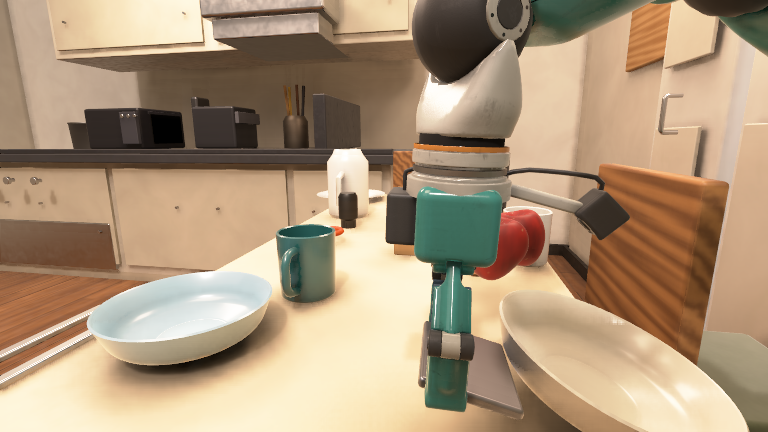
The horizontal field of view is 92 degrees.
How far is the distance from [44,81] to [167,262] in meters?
2.899

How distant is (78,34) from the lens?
2.801 m

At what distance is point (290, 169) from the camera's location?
2300 millimetres

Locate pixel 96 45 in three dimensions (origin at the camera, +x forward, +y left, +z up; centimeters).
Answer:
(279.2, 214.3, 127.1)

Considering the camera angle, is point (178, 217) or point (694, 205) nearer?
point (694, 205)

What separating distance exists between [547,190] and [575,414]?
317.7 centimetres

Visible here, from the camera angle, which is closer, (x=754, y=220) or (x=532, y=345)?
(x=532, y=345)

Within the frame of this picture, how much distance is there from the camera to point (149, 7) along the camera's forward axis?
2.656 m

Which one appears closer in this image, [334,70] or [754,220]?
[754,220]

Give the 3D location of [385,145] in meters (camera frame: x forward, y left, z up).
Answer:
(3.322, -0.013, 0.625)

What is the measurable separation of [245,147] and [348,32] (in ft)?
3.686

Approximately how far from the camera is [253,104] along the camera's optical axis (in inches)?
136.70

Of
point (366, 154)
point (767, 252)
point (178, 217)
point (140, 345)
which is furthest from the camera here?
point (178, 217)

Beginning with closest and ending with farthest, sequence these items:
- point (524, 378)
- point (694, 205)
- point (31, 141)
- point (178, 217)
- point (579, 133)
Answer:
point (524, 378) → point (694, 205) → point (178, 217) → point (579, 133) → point (31, 141)

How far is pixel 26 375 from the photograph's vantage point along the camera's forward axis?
0.365 metres

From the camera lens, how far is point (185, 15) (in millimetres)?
2620

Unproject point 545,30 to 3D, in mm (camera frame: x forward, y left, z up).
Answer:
(232, -100, 115)

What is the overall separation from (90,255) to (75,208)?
1.134 ft

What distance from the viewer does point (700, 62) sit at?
130.9 cm

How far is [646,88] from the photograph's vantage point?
1959mm

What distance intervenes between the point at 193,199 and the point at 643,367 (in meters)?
2.582

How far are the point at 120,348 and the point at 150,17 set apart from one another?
3.135 metres

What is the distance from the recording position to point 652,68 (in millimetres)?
1905
